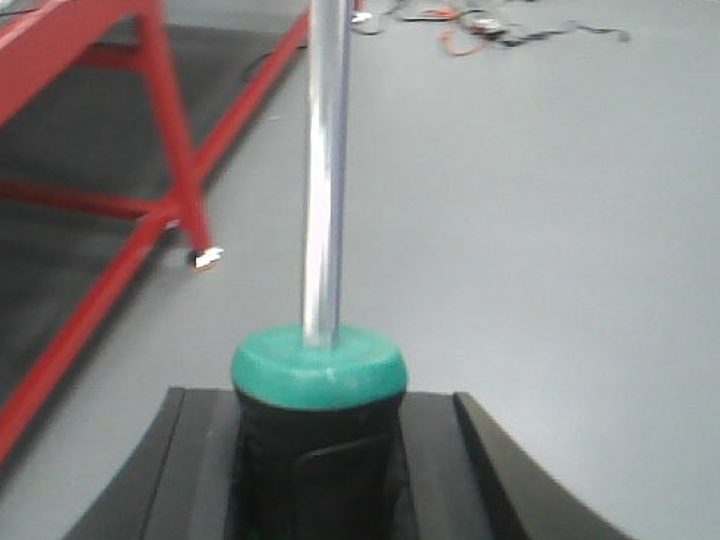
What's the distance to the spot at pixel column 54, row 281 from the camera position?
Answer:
About 1.77 meters from the camera.
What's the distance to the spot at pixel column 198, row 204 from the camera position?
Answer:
About 1.69 meters from the camera.
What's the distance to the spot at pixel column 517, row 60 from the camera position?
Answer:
About 2.46 meters from the camera.
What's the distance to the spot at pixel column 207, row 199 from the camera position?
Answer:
About 1.99 meters from the camera.
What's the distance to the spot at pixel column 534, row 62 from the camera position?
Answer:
About 2.46 meters from the camera.
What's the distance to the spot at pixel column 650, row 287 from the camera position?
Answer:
About 1.68 meters from the camera.
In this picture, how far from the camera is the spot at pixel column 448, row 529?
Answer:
0.09 meters or so.
